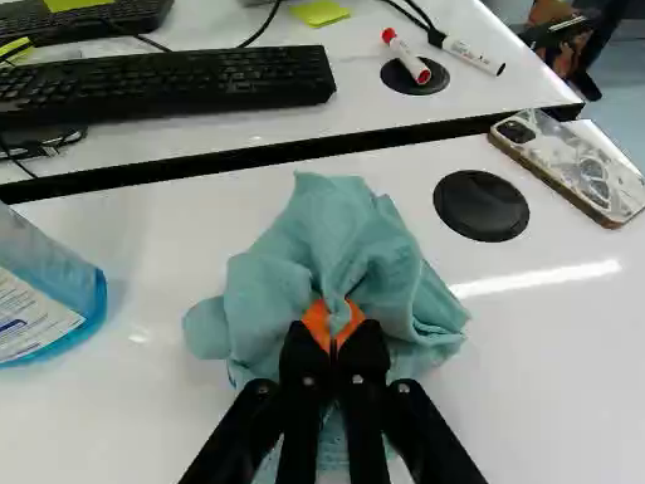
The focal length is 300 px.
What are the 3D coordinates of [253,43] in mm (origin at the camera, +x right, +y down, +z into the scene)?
(-101, -292, 461)

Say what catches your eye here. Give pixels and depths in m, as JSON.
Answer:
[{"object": "glossy white table", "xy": [558, 425], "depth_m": 0.186}, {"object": "white marker", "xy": [472, 57], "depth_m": 0.408}, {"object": "spray bottle", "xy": [74, 278], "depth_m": 0.211}]

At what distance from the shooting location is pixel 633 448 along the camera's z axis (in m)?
0.176

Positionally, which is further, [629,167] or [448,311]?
[629,167]

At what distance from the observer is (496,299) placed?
23.7 cm

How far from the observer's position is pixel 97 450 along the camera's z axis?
18.8 centimetres

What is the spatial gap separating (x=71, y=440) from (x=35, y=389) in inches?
1.98

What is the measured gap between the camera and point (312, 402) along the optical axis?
0.113 meters

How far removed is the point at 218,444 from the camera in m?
0.098

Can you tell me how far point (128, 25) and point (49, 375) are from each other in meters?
0.510

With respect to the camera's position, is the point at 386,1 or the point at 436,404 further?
the point at 386,1

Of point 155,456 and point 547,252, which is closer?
point 155,456

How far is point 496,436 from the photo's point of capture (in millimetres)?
184

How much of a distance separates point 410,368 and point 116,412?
7.89 inches

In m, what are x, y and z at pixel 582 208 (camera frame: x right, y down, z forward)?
(0.250, -0.033, 0.281)

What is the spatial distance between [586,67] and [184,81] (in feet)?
7.441

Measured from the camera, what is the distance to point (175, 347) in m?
0.224

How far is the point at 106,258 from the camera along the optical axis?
27.0 centimetres
